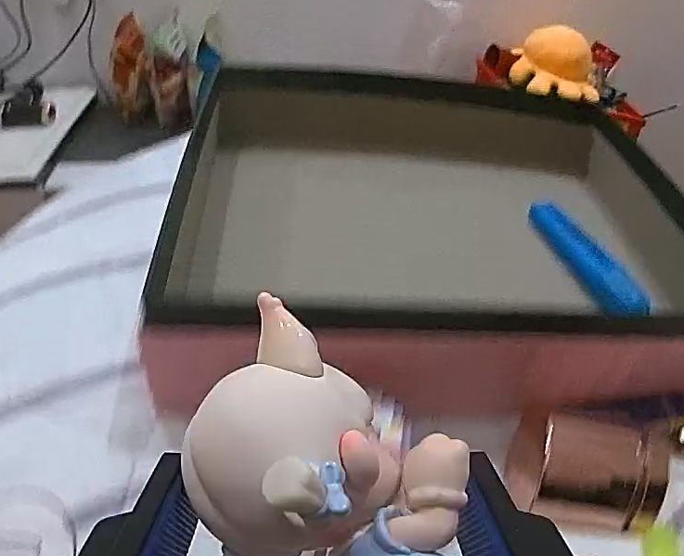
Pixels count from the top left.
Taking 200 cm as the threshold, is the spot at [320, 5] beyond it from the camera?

no

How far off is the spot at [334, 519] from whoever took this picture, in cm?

8.9 cm

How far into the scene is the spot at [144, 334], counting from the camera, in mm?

191 mm

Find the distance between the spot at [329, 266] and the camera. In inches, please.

11.6 in

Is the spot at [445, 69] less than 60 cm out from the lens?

no

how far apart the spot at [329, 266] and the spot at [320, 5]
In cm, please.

97.4 cm

